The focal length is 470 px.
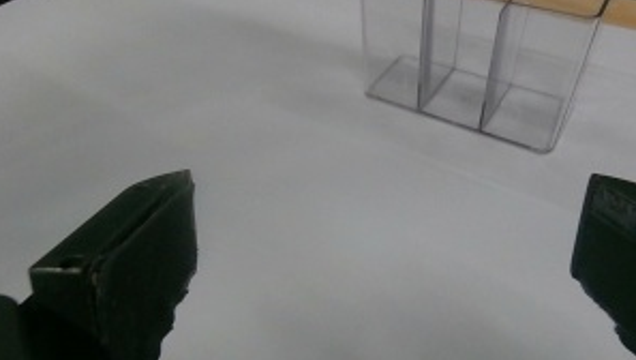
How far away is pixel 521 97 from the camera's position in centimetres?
24.9

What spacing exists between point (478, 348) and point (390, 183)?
102 mm

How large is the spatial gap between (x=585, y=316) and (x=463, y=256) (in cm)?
5.7

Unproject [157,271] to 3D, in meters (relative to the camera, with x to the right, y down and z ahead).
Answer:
(-0.025, 0.014, 0.075)

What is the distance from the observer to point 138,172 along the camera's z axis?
0.953 ft

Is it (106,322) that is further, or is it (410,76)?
(410,76)

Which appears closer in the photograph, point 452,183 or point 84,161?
point 452,183

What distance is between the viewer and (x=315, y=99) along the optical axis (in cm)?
32.4

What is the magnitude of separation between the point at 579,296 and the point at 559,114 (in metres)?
0.097

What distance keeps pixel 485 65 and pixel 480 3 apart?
3.5 cm

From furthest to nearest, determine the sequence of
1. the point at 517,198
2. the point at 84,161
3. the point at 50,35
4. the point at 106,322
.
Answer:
the point at 50,35 > the point at 84,161 > the point at 517,198 > the point at 106,322

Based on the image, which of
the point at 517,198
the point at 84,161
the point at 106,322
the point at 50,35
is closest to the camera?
the point at 106,322

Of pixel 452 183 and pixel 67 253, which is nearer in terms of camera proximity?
pixel 67 253

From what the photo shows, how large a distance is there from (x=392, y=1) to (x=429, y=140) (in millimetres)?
85

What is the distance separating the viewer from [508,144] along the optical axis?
27.4 centimetres

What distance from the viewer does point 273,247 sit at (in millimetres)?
241

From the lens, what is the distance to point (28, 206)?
10.99 inches

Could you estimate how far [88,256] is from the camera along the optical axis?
0.062 metres

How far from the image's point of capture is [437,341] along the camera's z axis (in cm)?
19.7

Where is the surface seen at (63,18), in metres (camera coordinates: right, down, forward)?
(-0.242, -0.155, 0.451)

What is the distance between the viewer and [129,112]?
0.334 meters

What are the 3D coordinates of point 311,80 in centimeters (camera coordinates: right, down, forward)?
(-0.4, -7.3, 34.1)

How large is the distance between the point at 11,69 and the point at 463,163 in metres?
0.368
